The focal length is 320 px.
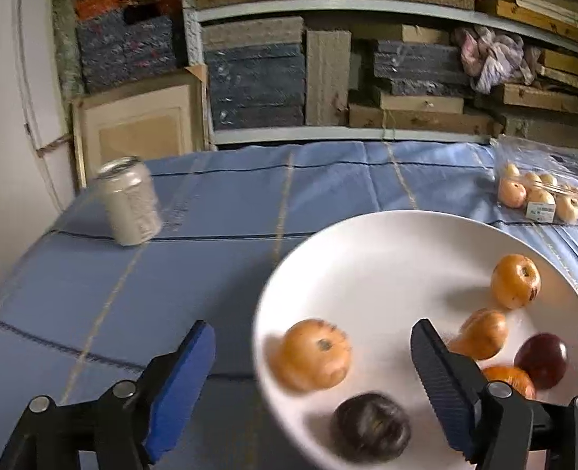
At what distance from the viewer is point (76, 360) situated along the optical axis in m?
0.219

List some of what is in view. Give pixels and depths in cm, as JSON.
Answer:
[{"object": "white plate", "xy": [365, 250], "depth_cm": 28.1}, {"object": "drink can", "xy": [129, 208], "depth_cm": 32.0}, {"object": "dark brown fruit", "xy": [371, 427], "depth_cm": 14.4}, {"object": "striped orange fruit", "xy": [316, 354], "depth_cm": 17.5}]

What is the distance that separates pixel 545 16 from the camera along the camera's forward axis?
75.6 centimetres

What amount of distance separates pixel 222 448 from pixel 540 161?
493 millimetres

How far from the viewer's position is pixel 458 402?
6.4 cm

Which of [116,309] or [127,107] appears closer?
[116,309]

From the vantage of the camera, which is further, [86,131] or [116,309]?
[86,131]

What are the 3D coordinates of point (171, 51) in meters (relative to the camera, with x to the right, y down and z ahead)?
(-0.505, -0.765, 1.140)

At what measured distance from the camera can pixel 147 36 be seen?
1.101 metres

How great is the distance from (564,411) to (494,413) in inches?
0.96

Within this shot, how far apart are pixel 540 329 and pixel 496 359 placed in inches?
2.13

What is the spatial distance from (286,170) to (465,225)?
0.885 ft

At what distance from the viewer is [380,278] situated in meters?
0.267

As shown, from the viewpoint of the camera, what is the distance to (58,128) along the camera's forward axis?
113.0 centimetres

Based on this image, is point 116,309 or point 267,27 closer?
point 116,309

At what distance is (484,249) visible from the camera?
0.265 metres

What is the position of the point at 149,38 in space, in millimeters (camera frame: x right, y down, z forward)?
(-611, -833, 1109)

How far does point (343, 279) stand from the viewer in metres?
0.264
